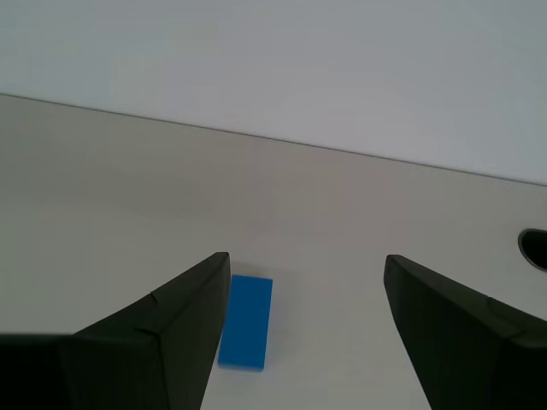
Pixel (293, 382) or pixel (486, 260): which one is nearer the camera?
pixel (293, 382)
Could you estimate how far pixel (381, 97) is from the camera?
41.0 cm
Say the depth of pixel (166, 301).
7.0 cm
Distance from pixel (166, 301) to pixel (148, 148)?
39.1 cm
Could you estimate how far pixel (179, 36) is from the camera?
36.9 cm
